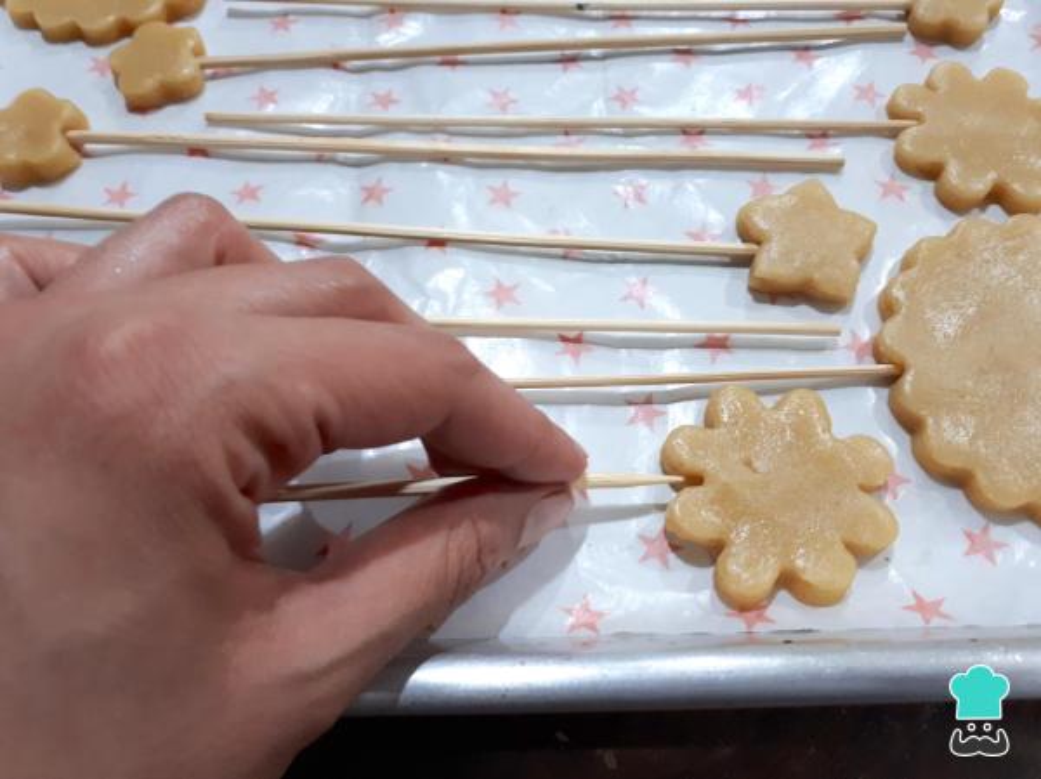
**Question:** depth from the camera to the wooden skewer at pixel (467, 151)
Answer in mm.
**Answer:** 396

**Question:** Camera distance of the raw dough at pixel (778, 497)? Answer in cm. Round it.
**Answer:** 34

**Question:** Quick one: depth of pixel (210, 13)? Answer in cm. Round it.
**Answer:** 43

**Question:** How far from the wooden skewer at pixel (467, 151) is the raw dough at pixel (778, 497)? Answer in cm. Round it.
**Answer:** 13

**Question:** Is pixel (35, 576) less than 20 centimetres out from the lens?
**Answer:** No.

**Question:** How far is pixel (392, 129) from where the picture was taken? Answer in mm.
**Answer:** 407

